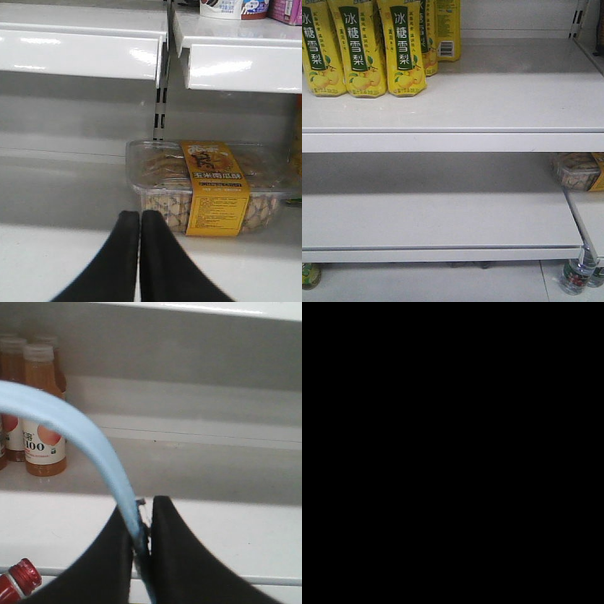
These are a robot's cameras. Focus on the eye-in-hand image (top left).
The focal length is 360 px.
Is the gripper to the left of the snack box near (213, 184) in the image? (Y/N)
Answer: Y
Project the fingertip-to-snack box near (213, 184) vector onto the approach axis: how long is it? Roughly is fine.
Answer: 309 millimetres
